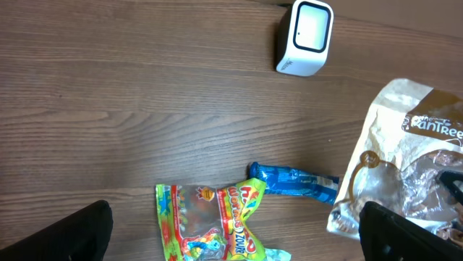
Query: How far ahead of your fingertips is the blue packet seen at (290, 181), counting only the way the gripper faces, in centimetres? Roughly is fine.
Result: Roughly 27 cm
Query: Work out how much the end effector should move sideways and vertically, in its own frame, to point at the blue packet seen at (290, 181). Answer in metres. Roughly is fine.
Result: Right: 0.10 m / down: 0.19 m
